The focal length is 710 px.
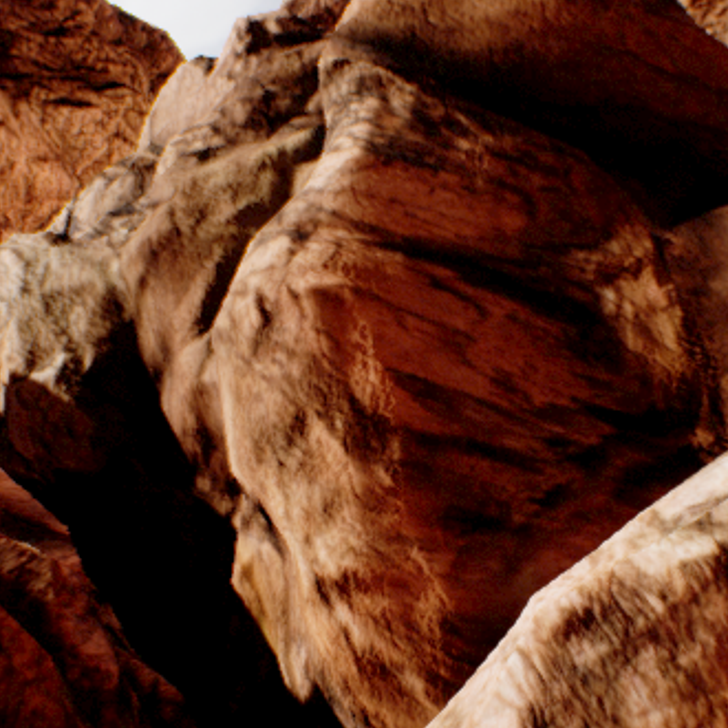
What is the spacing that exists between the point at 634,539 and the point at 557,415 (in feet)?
9.33

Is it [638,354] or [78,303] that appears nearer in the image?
[638,354]

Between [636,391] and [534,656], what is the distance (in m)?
4.24

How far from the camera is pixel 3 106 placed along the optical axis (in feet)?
98.2

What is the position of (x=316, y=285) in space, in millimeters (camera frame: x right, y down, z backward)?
(-363, -613, -6240)

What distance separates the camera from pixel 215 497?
9.54 meters

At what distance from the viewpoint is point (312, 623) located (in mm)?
5980

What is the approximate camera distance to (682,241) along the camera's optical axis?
7.84 m

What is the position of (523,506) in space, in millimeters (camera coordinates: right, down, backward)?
(1385, 1232, -5820)

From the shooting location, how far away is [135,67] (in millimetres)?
36475

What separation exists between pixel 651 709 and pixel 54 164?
32.0 meters

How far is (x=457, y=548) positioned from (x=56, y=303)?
26.0ft

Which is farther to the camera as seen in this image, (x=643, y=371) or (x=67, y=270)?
(x=67, y=270)

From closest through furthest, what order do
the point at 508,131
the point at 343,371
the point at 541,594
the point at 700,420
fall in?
1. the point at 541,594
2. the point at 343,371
3. the point at 700,420
4. the point at 508,131

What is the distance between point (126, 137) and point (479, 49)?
26.9m

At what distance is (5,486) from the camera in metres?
6.73

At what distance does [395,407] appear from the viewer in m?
5.82

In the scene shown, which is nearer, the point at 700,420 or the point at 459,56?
the point at 700,420

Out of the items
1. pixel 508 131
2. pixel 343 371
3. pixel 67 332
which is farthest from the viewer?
pixel 67 332

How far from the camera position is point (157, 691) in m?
7.17

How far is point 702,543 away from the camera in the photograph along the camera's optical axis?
10.9ft

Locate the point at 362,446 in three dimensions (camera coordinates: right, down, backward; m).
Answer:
(0.02, 0.72, -5.87)

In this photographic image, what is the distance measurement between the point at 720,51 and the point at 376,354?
6.48 m
